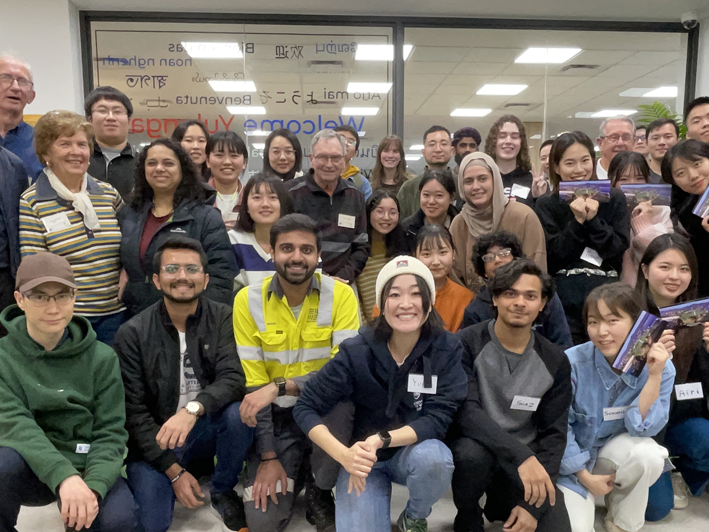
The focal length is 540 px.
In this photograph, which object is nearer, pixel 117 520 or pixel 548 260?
pixel 117 520

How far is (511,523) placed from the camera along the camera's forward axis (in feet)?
7.19

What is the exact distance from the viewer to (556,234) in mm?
3060

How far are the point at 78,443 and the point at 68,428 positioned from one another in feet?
0.24

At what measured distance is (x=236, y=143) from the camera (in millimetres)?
3388

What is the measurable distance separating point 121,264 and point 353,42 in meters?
4.33

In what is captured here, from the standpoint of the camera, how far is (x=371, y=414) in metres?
2.34

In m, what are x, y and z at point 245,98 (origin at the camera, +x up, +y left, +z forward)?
(1.90, 1.25, 6.18)

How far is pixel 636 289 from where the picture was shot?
288 cm

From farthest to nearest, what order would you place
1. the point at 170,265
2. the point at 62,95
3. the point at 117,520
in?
the point at 62,95 → the point at 170,265 → the point at 117,520

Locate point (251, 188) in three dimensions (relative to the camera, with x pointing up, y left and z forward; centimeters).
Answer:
(42, 56, 296)

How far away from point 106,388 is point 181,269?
0.57 metres

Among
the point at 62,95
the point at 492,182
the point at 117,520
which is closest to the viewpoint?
the point at 117,520

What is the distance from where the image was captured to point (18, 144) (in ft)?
9.70

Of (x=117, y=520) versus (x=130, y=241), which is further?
(x=130, y=241)

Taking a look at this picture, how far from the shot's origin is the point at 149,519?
228 cm

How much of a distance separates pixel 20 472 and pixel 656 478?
8.40 feet

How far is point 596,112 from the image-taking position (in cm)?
777

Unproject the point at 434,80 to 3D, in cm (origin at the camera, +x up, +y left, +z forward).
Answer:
(249, -108, 727)

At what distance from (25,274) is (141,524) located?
113 cm

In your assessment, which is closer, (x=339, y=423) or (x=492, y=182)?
(x=339, y=423)

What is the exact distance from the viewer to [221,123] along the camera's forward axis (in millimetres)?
6198

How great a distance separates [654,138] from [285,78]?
391 cm
